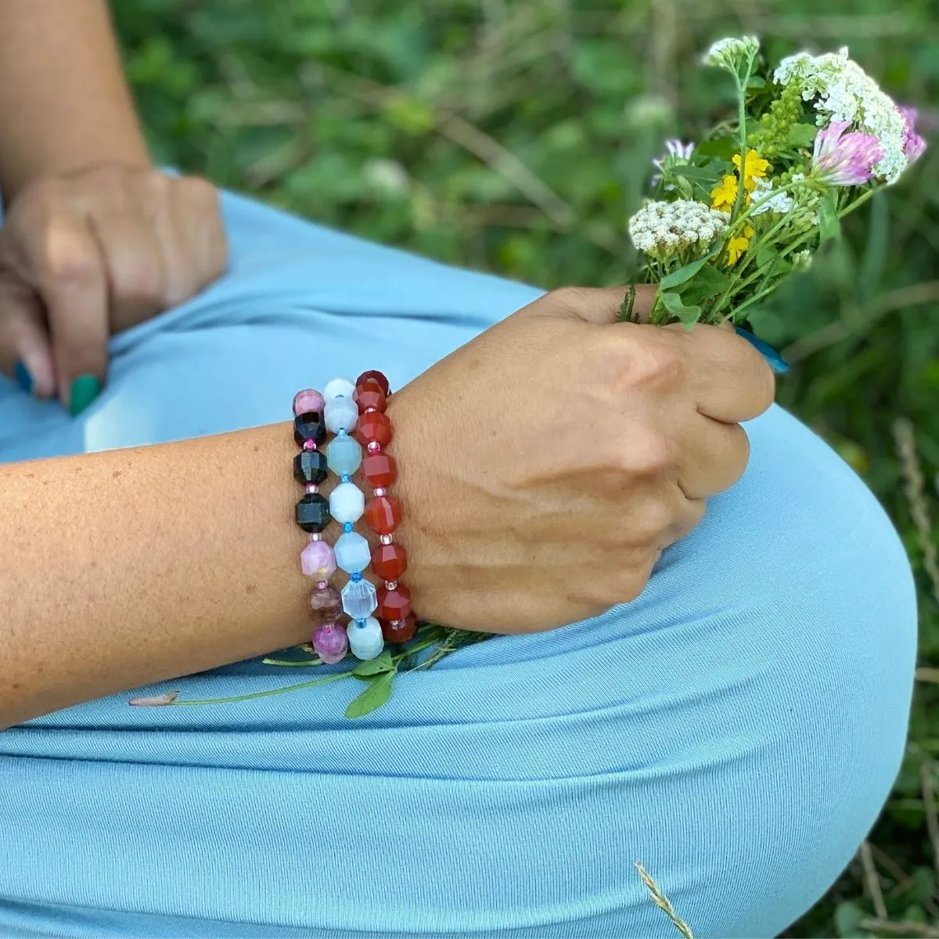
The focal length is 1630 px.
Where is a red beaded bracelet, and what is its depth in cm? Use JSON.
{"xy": [383, 506], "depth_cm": 39.9}
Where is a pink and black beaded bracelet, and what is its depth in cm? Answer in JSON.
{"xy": [315, 525], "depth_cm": 40.1}
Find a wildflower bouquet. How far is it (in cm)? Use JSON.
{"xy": [766, 182], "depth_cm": 38.2}
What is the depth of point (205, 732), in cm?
42.7
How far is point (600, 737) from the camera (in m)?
0.42
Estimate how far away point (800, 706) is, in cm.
43.1
